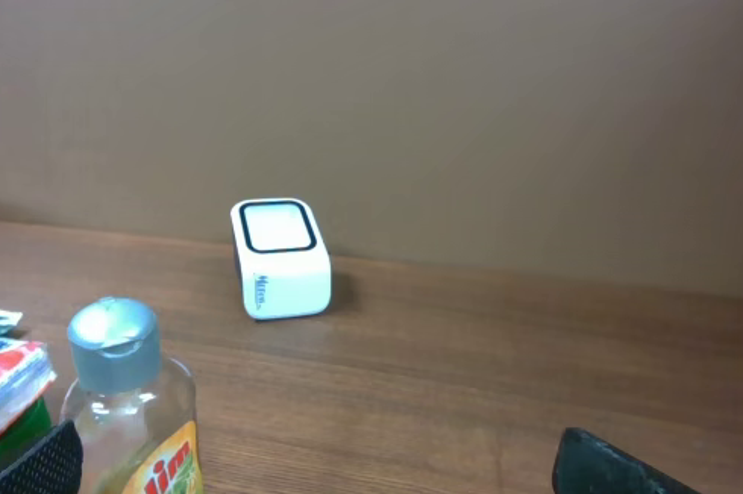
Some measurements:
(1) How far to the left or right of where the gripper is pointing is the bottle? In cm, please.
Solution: Left by 7.2 centimetres
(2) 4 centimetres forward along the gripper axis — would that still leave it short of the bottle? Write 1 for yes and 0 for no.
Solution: 1
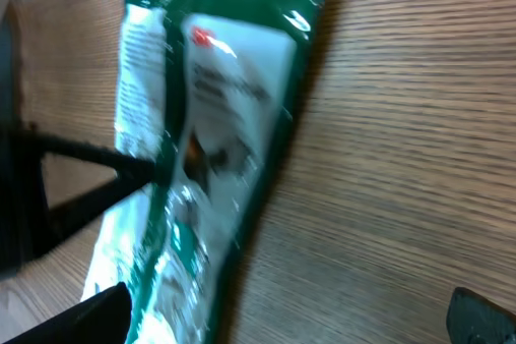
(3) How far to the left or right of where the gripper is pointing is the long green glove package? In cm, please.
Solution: Left by 3.8 centimetres
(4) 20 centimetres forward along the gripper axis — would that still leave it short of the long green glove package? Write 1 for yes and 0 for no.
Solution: 0
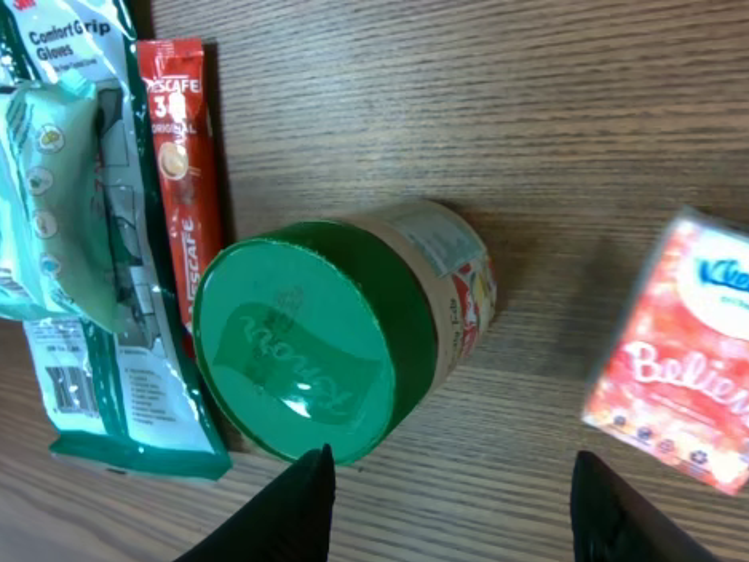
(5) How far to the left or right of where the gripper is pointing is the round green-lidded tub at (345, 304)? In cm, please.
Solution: Left by 2.5 centimetres
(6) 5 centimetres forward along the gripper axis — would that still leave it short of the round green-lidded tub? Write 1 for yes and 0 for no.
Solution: 0
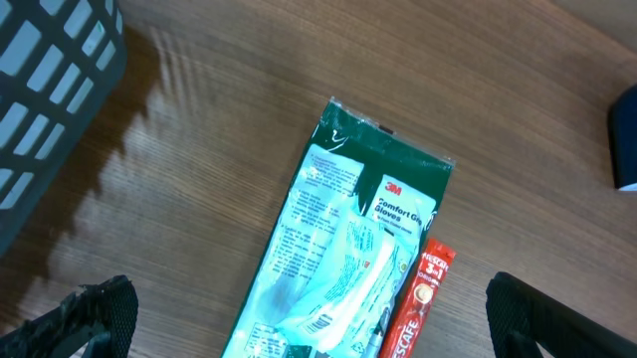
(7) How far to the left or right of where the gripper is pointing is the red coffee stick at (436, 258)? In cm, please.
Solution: Right by 11.0 centimetres
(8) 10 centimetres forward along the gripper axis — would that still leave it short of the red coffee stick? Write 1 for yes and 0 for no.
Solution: 1
